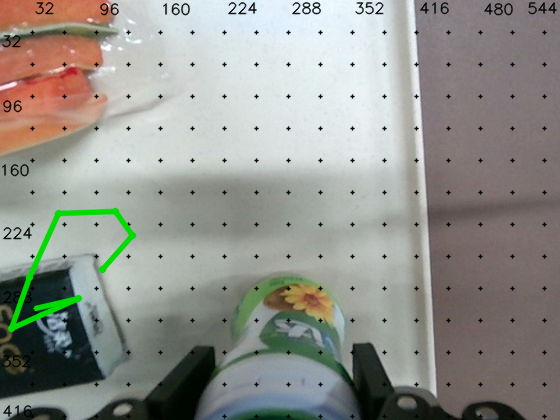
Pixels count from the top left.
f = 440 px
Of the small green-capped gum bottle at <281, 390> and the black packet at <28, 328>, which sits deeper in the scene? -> black packet
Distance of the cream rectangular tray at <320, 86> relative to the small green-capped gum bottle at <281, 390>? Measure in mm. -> 126
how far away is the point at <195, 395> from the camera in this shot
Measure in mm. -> 131
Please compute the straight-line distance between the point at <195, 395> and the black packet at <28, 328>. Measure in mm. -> 97
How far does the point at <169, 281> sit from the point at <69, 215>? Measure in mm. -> 54
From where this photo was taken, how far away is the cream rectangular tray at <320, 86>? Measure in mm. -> 188
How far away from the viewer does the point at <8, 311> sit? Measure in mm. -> 186
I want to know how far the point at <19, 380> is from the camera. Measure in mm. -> 193
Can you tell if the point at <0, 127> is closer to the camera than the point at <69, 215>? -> Yep
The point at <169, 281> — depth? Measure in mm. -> 211
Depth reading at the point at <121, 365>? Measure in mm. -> 221
